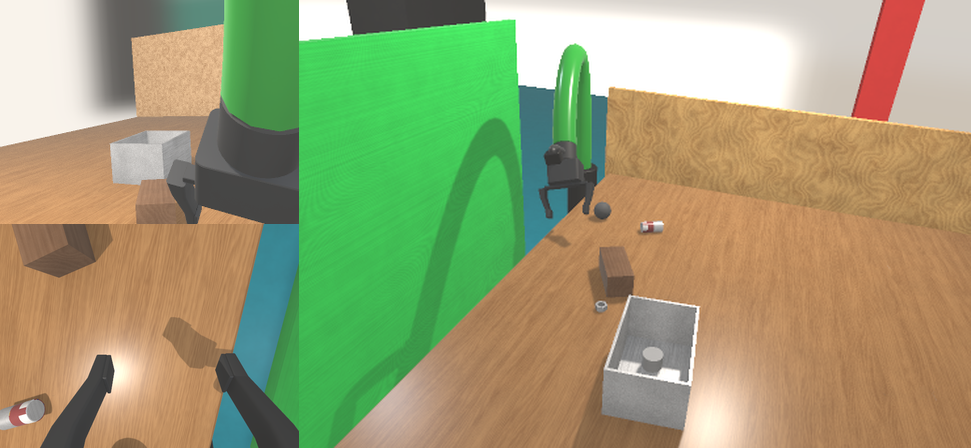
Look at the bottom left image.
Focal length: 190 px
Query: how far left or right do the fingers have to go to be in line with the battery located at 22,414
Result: 15.5 cm left.
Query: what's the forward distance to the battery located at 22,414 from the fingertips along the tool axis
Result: ~1.0 cm.
